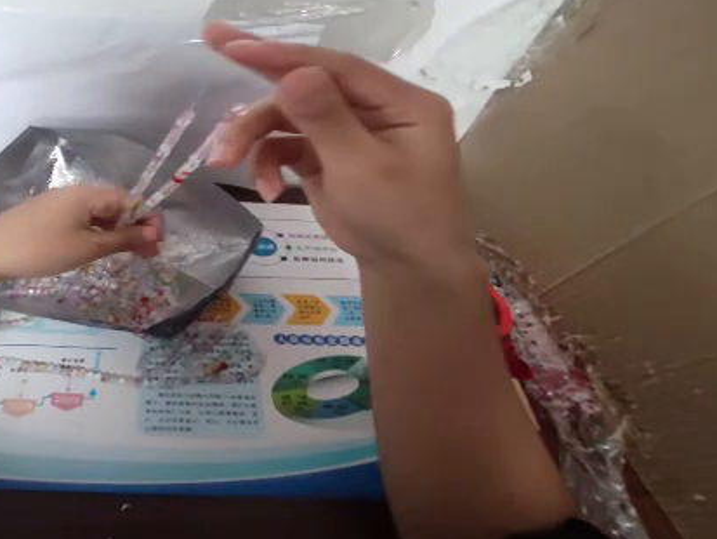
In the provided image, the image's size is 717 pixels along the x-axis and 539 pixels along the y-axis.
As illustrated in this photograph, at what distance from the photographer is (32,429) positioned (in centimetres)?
34.4

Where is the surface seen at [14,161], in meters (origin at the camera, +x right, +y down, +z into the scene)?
(-0.253, -0.101, 0.362)

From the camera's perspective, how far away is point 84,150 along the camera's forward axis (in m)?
0.429

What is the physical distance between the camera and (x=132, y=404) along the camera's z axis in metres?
0.373

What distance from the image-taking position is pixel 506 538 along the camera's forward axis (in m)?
0.326

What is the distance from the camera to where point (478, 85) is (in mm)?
442

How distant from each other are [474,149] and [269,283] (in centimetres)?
22.6

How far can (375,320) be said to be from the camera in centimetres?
28.6

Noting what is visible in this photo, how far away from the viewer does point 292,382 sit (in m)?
0.423

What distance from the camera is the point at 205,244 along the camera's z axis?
1.440 ft

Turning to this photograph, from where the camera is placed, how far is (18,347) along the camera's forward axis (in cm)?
36.2

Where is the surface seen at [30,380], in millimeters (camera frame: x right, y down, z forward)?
(-214, 105, 356)

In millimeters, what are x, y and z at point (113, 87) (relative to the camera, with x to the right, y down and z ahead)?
(-161, -164, 338)
